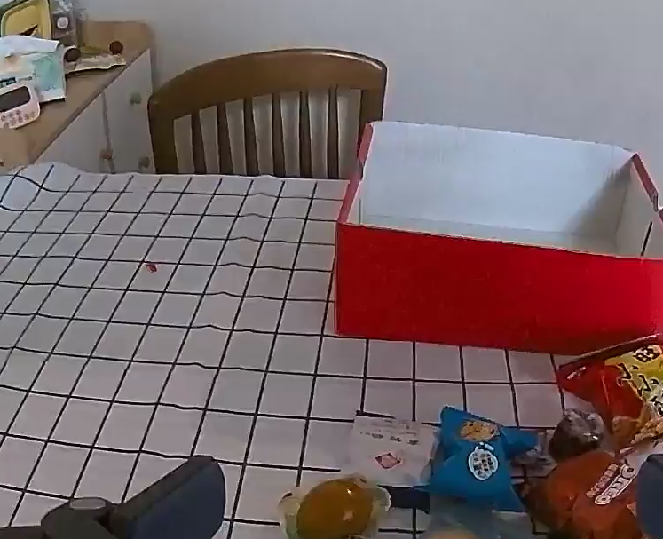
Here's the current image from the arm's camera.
From the camera, how far is the point at (524, 22), in centimetres? -> 127.1 centimetres
From the camera, how far is the open red box @ (509, 280), in centimetres? -> 49.1 centimetres
From the camera, how far is the red-brown packet @ (594, 497), in centimetres? -> 34.7 centimetres
From the camera, how far is the blue packet @ (478, 457), in centimetres? -> 39.0 centimetres
From the camera, how far is the yellow round sweet @ (332, 511), in centimetres? -> 37.5 centimetres
From the camera, how far is the wooden chair @ (270, 111), in centimetres? -> 122.5 centimetres
